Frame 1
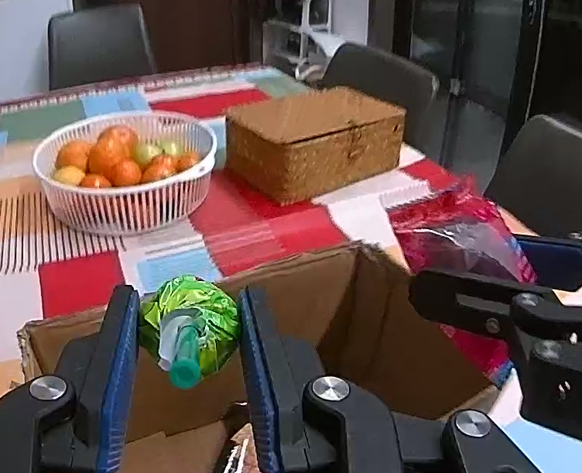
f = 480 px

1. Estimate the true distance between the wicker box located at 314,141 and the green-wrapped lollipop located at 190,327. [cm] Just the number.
53.4
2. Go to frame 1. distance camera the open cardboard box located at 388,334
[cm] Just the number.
33.2
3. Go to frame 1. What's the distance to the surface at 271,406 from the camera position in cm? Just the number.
8.4
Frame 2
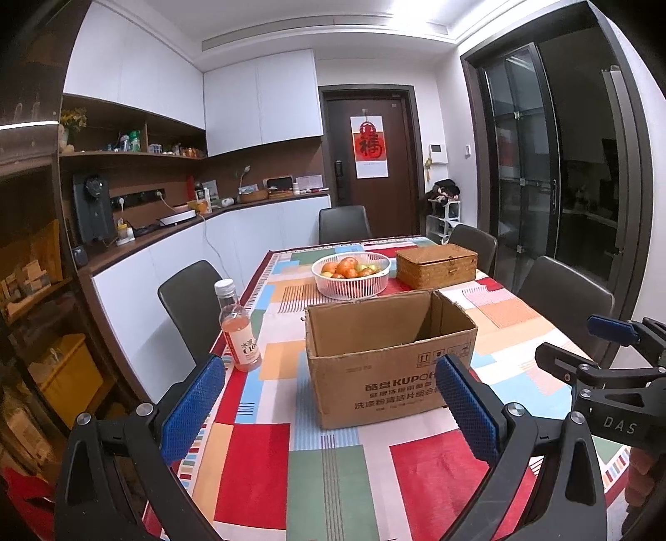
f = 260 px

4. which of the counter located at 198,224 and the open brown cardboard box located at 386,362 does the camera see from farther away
counter
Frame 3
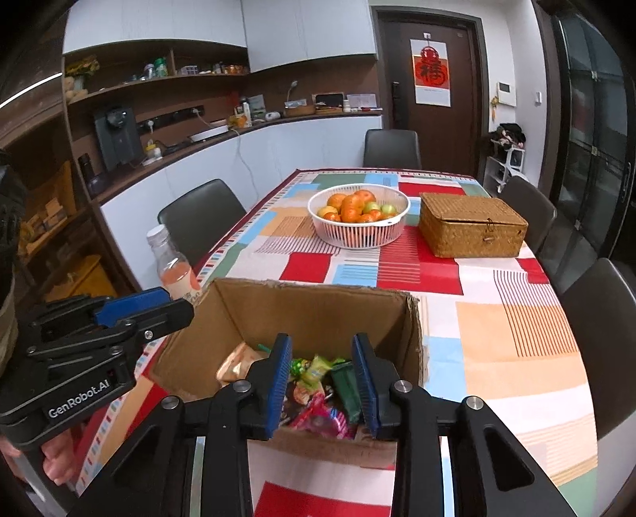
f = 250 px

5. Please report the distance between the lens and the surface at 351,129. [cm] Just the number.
164.5
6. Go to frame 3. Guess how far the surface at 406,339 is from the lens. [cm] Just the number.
22.9
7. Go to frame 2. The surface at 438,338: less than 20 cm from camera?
no
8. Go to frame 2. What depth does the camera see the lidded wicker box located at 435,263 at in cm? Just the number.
71.5
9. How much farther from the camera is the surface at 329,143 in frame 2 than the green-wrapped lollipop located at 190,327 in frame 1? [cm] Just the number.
218.3
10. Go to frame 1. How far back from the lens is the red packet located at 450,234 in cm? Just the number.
14.9
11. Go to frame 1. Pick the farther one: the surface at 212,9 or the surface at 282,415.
surface at 212,9
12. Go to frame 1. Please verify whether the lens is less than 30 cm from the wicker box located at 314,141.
no
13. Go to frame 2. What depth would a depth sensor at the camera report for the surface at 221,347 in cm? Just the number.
58.0
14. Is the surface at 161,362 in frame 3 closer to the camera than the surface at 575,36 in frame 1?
yes
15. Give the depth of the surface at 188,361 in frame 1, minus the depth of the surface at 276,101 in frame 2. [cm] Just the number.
-160.2
